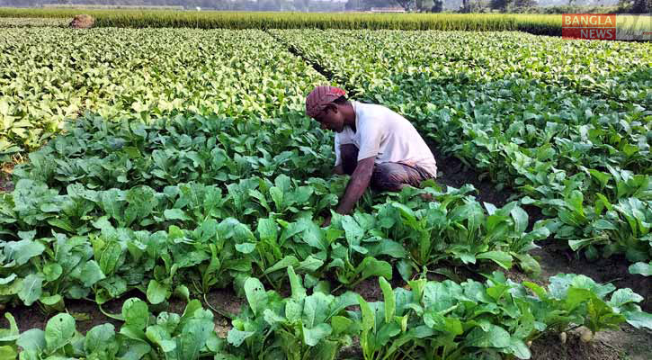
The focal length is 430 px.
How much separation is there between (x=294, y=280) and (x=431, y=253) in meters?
1.14

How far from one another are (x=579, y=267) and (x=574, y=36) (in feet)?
88.5

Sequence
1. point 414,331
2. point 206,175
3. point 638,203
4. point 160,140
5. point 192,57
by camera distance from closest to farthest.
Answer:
point 414,331 < point 638,203 < point 206,175 < point 160,140 < point 192,57

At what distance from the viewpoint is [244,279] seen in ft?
8.32

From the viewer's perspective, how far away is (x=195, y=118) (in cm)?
530

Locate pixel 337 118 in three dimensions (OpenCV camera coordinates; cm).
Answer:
(9, -48, 334)

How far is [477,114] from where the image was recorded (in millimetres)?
5449

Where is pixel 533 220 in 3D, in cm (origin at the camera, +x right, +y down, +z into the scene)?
(183, 36, 378)

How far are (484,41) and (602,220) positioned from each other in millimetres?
15628

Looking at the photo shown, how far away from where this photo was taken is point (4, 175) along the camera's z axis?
486 cm

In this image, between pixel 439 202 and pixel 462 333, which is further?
pixel 439 202

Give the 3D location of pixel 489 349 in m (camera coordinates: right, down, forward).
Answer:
(0.74, 0.77, 1.96)

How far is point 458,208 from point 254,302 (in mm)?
1553

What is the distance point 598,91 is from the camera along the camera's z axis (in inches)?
295

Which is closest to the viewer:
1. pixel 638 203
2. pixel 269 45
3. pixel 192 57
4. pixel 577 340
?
pixel 577 340

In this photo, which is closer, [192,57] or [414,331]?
[414,331]

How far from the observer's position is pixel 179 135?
4.94m

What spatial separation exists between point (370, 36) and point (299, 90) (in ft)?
43.5

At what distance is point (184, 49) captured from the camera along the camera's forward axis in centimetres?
1353

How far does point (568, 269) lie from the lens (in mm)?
3080

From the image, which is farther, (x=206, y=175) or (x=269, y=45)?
(x=269, y=45)

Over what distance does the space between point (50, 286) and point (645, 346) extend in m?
3.27

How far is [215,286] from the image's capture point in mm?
2674
